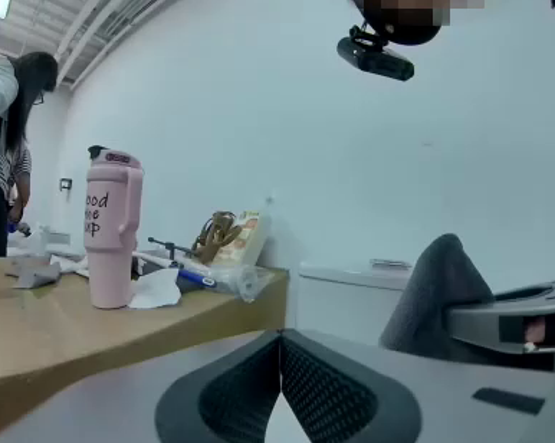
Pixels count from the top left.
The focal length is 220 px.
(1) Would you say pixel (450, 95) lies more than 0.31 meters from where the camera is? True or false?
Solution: True.
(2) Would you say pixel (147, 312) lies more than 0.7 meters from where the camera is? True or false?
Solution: False.
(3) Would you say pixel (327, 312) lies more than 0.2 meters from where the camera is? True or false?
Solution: True.
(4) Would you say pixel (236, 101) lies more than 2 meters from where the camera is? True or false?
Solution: False.
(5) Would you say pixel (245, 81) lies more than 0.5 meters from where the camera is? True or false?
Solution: True.
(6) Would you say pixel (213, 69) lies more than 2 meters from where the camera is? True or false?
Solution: False.
